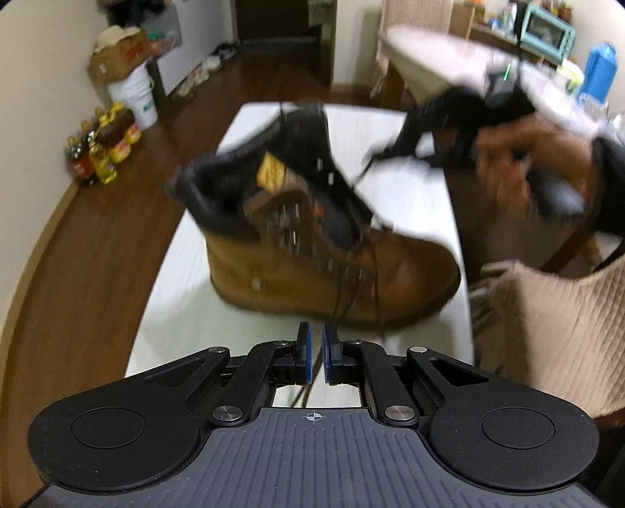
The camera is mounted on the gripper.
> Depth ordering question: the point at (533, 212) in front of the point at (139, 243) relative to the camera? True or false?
True
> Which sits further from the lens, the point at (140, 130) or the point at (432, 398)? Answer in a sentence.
The point at (140, 130) is more distant.
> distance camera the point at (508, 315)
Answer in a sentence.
Its depth is about 654 mm.
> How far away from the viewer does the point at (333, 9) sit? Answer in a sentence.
It's about 1516 mm away.
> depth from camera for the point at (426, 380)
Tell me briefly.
74 mm, roughly.
